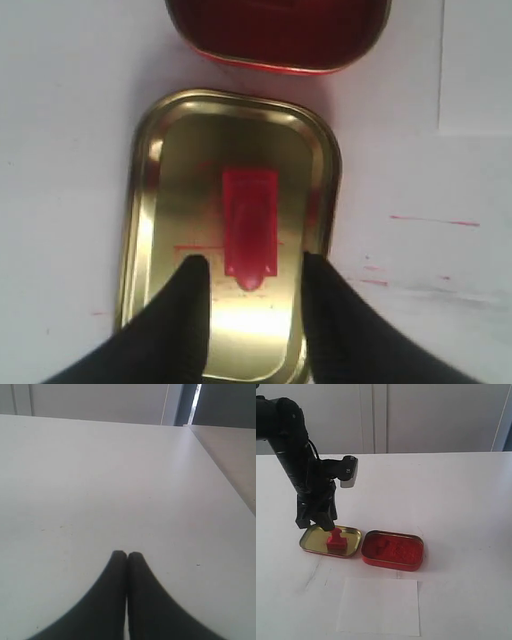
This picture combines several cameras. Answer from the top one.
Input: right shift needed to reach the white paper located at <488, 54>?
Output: yes
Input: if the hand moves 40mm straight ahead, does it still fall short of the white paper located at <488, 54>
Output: yes
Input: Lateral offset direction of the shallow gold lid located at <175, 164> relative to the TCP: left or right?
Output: left
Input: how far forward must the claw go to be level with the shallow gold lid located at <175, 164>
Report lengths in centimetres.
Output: 7.4cm
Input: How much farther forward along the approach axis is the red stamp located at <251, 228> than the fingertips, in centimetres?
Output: 3.3cm
